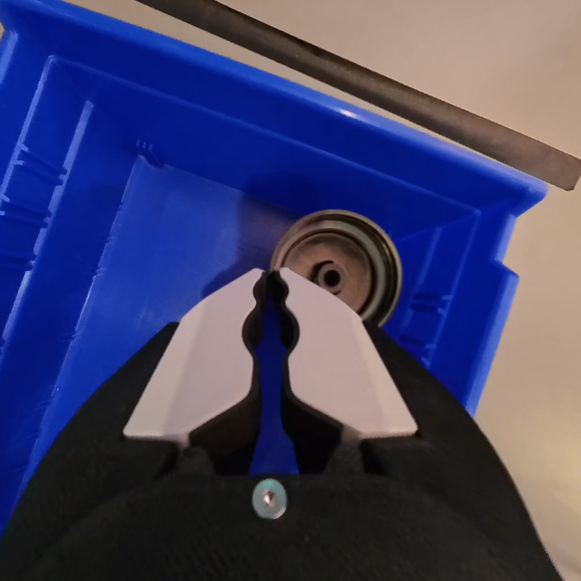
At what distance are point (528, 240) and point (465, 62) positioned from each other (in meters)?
0.134

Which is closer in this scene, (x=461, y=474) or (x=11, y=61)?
(x=461, y=474)

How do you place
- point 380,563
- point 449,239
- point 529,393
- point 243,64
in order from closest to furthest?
point 380,563
point 243,64
point 449,239
point 529,393

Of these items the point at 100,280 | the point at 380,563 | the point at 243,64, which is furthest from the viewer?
the point at 100,280

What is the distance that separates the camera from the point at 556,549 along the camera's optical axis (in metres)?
0.229

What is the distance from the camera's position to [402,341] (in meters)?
0.161

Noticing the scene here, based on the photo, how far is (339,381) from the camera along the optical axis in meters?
0.077

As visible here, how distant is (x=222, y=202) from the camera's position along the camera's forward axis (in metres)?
0.204

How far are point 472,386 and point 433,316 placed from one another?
0.039 meters

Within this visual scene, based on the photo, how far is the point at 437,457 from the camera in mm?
62

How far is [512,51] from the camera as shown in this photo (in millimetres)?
224

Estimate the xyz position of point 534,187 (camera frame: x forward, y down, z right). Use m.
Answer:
(0.115, -0.038, 0.088)

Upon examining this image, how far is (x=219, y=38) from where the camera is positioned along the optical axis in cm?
20.5

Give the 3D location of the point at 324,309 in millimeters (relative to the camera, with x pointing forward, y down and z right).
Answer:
(103, 6, 11)

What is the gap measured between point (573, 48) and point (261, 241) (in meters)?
0.264

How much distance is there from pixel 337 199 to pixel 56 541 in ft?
0.551

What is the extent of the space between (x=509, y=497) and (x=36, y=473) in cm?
8.8

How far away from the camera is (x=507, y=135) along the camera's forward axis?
0.224 metres

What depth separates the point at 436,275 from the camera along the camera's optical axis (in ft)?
0.508

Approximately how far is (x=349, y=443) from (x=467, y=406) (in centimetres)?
7.3

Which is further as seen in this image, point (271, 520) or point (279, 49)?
point (279, 49)

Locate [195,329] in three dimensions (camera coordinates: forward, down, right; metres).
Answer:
(0.092, 0.012, -0.030)

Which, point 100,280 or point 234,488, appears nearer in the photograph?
point 234,488
